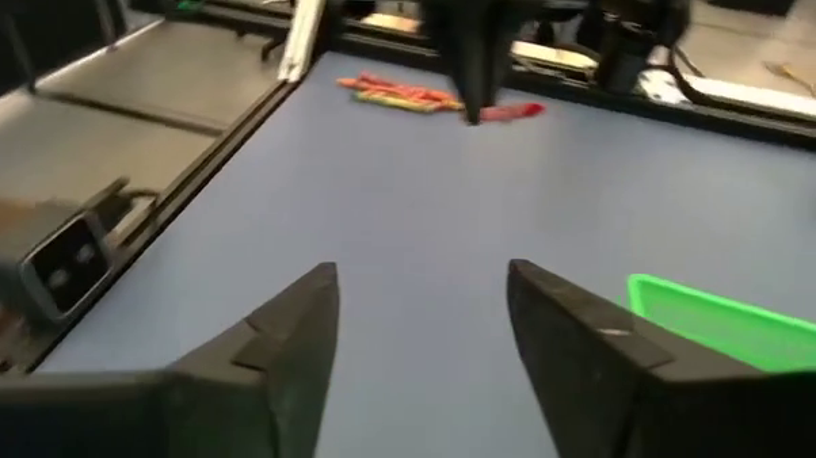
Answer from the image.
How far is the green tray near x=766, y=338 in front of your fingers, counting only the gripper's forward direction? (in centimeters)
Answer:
9.4 centimeters from the fingertips.
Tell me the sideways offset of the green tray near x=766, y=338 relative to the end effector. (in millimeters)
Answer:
189 millimeters to the right or so.
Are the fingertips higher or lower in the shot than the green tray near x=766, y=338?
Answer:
The fingertips are higher in the shot.
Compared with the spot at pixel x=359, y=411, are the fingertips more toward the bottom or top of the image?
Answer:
The fingertips are nearer the top of the image than the spot at pixel x=359, y=411.
